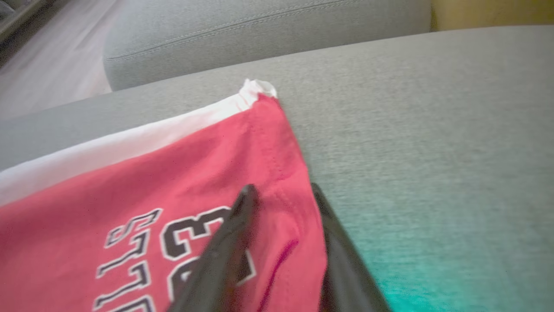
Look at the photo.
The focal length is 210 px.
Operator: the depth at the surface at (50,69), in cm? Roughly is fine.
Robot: about 130 centimeters
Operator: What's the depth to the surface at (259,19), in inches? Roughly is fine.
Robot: about 12 inches
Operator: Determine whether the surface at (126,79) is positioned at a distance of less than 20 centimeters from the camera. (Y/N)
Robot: N
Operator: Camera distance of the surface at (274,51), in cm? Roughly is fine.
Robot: about 33 centimeters
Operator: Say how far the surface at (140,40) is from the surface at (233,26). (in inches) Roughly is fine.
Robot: about 6 inches
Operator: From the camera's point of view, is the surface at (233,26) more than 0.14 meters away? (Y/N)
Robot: Y
